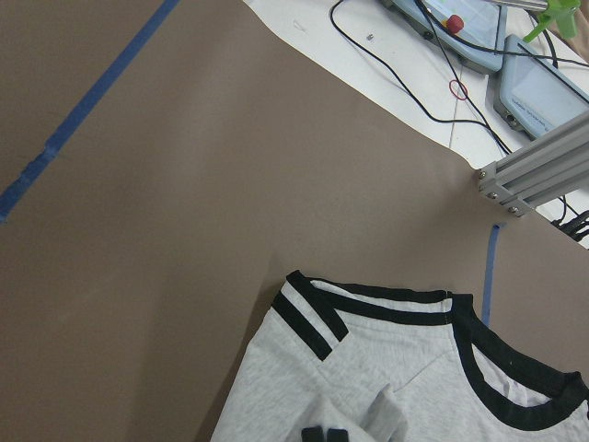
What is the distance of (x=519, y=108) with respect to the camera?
753mm

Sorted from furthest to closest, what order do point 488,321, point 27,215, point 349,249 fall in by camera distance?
point 488,321, point 349,249, point 27,215

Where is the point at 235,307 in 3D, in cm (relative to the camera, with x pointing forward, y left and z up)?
(30.9, 4.3, -6.0)

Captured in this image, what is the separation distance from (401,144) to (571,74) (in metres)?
0.765

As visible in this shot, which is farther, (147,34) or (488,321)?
(488,321)

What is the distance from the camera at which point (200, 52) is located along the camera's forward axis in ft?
1.239

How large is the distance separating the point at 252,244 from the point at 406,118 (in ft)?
1.347

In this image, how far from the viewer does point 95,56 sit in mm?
330

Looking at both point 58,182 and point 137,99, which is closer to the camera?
point 58,182

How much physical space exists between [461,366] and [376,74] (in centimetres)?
44.7

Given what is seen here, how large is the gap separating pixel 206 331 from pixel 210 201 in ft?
0.324

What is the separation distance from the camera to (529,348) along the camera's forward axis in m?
0.432

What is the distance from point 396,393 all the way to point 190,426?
164mm

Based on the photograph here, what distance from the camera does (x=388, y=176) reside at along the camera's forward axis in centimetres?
42.8

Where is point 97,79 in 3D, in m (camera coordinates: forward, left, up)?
(0.324, 0.150, 0.109)

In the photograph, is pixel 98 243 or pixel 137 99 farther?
pixel 137 99

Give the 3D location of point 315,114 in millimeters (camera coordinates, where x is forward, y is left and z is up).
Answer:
(414, -20, 105)

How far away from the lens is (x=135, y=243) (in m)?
0.293

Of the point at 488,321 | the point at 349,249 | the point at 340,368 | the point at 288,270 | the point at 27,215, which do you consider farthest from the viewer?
the point at 488,321

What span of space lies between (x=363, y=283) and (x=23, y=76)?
0.991 ft

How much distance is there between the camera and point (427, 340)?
37.5cm

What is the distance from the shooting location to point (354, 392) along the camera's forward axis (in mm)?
317

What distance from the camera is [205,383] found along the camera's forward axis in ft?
0.920
